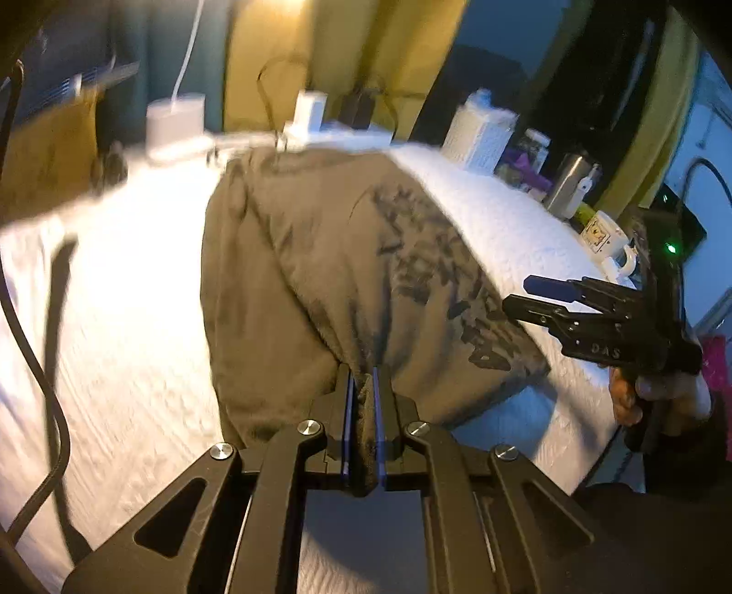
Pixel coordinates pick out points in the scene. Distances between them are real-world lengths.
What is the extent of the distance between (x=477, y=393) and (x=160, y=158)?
1.362 feet

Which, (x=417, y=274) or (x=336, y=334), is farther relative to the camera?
(x=417, y=274)

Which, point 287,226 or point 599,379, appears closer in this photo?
point 287,226

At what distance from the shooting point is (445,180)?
0.420 meters

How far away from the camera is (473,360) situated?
159mm

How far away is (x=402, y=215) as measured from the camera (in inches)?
10.04

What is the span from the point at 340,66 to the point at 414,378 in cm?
46.0

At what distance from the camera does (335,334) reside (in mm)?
160

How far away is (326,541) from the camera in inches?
4.20

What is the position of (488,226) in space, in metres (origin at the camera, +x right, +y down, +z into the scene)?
(0.172, -0.107, 0.356)

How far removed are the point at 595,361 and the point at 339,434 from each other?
0.540 feet

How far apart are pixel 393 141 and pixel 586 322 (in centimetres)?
47.8

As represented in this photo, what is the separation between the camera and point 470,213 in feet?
1.200

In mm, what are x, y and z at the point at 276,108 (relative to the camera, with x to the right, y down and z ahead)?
(-138, -305, 348)

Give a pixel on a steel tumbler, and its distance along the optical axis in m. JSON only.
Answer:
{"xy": [567, 185], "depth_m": 0.420}

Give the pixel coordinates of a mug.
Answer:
(604, 236)

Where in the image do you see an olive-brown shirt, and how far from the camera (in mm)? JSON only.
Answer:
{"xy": [330, 256], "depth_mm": 197}

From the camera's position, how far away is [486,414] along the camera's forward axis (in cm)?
18.1

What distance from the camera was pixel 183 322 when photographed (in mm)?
160

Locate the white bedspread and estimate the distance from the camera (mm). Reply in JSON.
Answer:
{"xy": [124, 320], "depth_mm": 143}

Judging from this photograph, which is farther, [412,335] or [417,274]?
[417,274]
